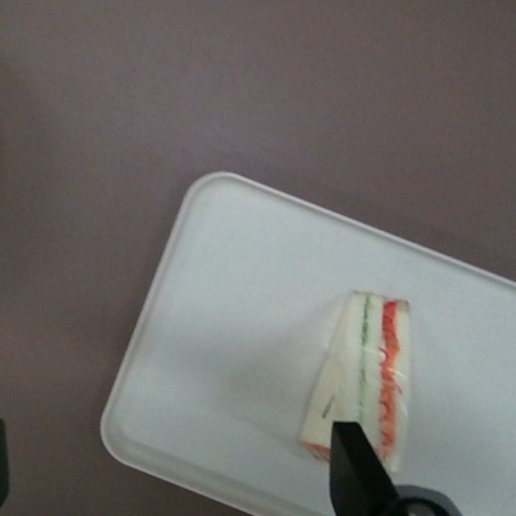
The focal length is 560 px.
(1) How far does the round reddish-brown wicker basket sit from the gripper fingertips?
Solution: no round reddish-brown wicker basket in this image
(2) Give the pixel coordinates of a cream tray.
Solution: column 227, row 285
